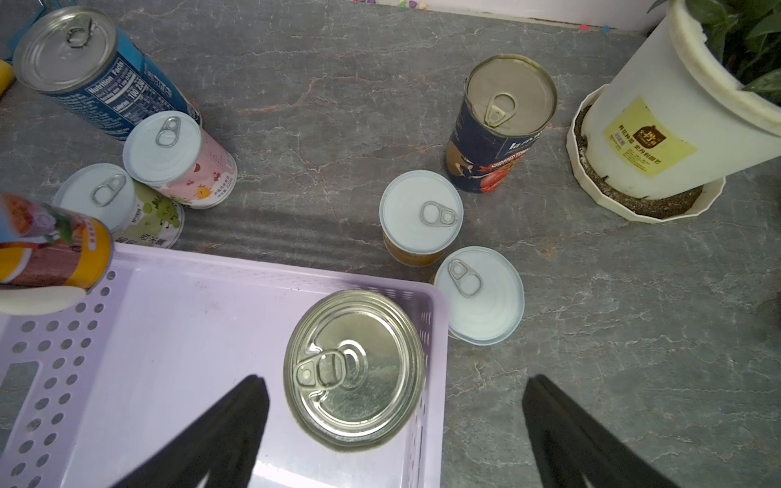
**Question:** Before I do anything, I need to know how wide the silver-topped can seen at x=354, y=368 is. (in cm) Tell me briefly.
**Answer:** Width-wise, the silver-topped can seen at x=354, y=368 comes in at 8.5 centimetres.

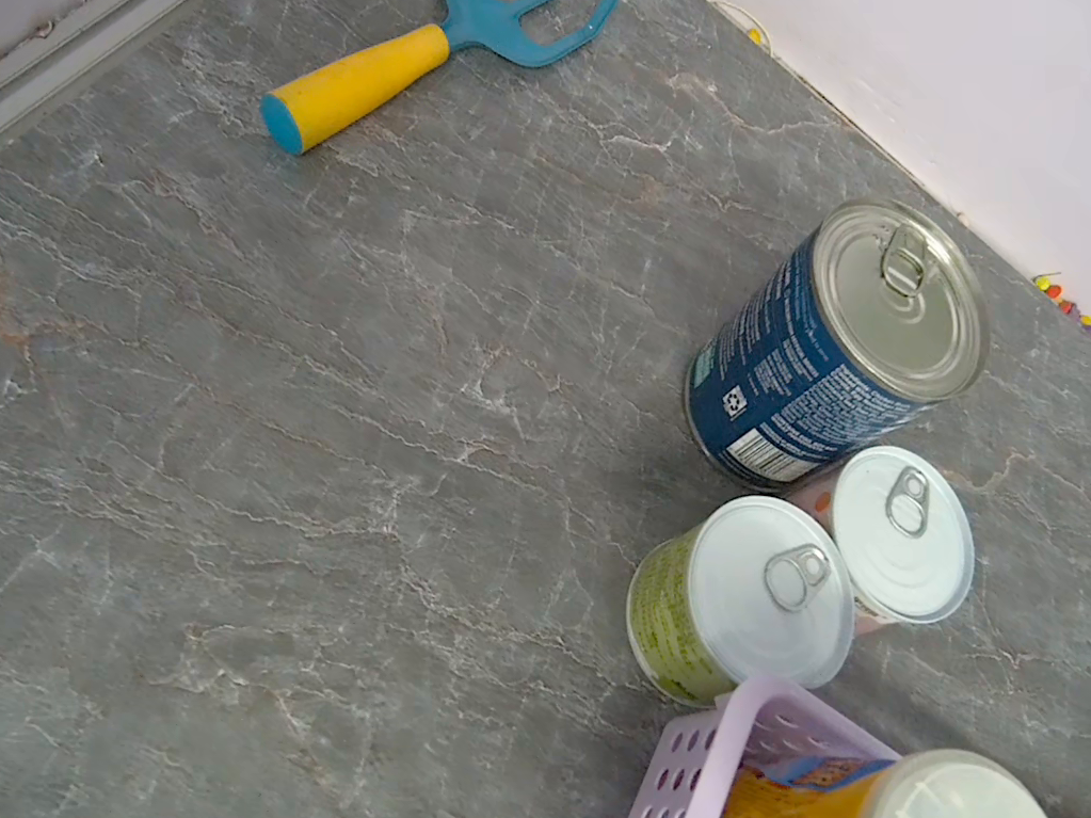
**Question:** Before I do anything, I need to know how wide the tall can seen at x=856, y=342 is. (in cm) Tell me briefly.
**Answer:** Width-wise, the tall can seen at x=856, y=342 comes in at 7.6 centimetres.

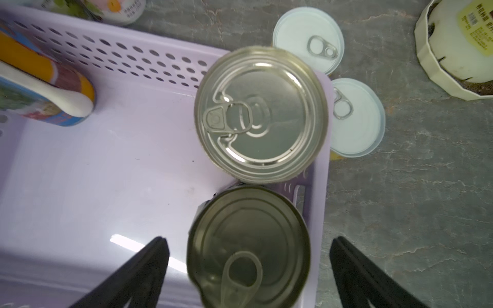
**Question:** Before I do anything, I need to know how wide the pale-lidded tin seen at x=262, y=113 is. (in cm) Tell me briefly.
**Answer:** Width-wise, the pale-lidded tin seen at x=262, y=113 comes in at 8.4 centimetres.

